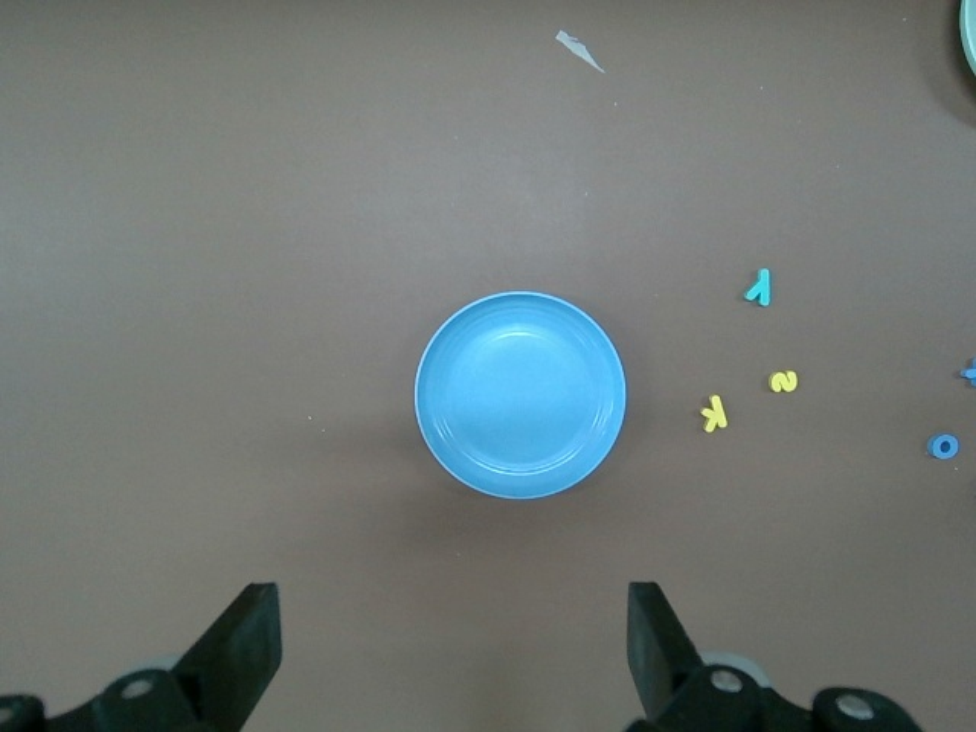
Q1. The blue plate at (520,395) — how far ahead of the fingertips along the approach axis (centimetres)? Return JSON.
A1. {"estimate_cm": 40.9}

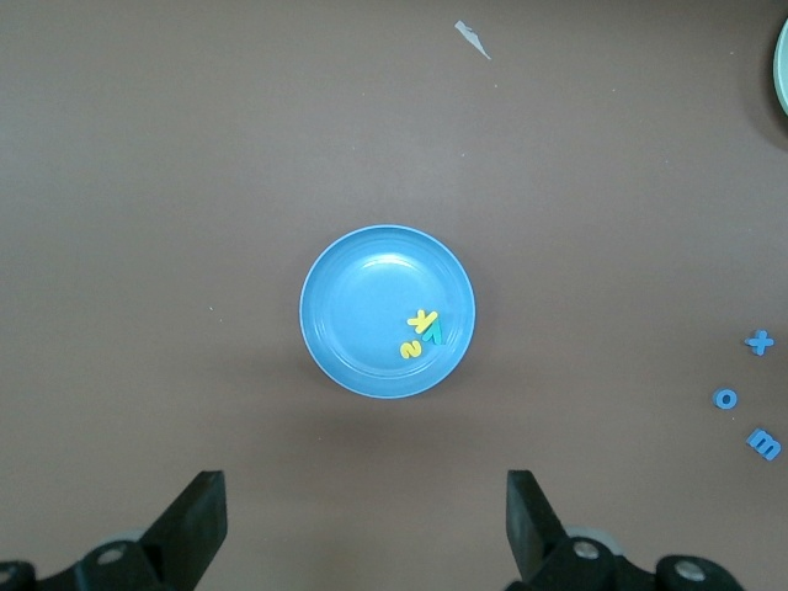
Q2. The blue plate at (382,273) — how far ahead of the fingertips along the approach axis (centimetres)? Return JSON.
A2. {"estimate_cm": 39.4}

